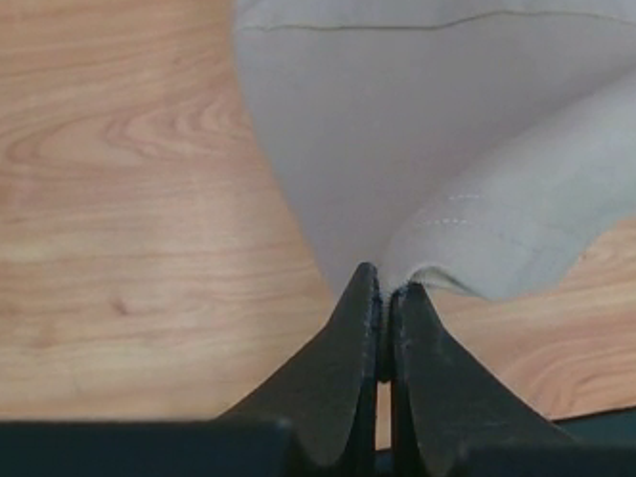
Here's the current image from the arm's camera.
**Question:** Need depth of the spot at <284, 71> from the camera. (in meters)
**Answer:** 0.340

**Question:** What's the length of the vector from the spot at <83, 60> to the spot at <491, 386>? (in meters)
**Answer:** 0.300

**Question:** Estimate how far from the lens the spot at <437, 167> is. (in meters)
**Answer:** 0.334

**Question:** Please verify whether the lens is less than 0.2 m from the spot at <165, 192>. True or false?
**Answer:** false

**Question:** Which has the larger depth value, the spot at <66, 284> or the spot at <491, 386>?
**Answer:** spot at <66, 284>

**Question:** What distance is the spot at <58, 376> from the camera at? (in meters)
**Answer:** 0.366

**Question:** What depth does the camera see the spot at <83, 60> at? (in meters)
**Answer:** 0.342

